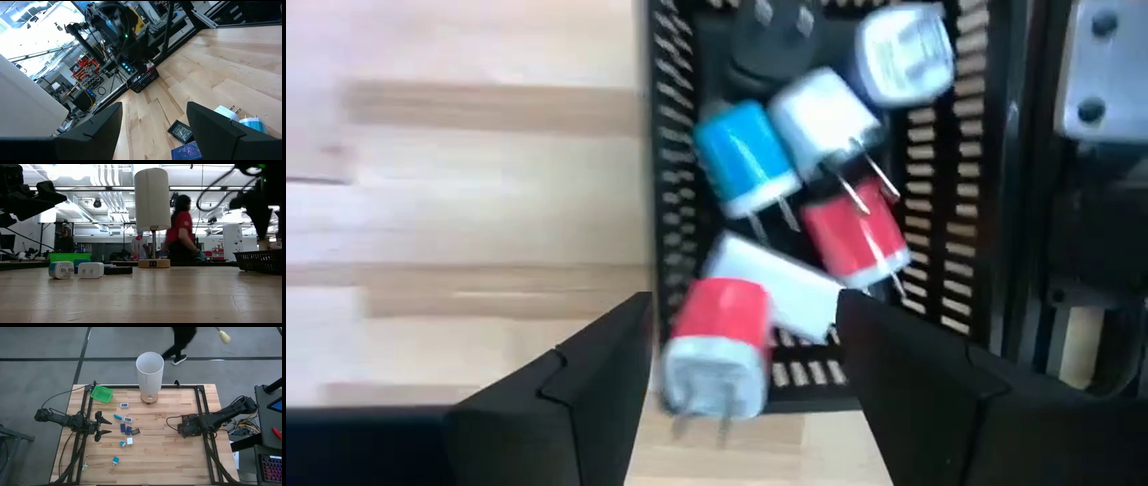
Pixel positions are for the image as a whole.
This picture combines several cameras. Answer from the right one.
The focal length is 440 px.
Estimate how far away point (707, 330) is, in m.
0.123
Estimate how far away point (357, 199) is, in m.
0.185
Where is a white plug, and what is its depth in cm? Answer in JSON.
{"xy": [826, 115], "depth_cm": 14.8}
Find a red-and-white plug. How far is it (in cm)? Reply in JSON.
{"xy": [724, 336], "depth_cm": 12.1}
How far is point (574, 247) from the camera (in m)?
0.190
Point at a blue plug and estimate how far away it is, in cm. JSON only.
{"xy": [744, 155], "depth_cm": 15.4}
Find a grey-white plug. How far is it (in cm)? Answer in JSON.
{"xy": [905, 54], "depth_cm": 14.5}
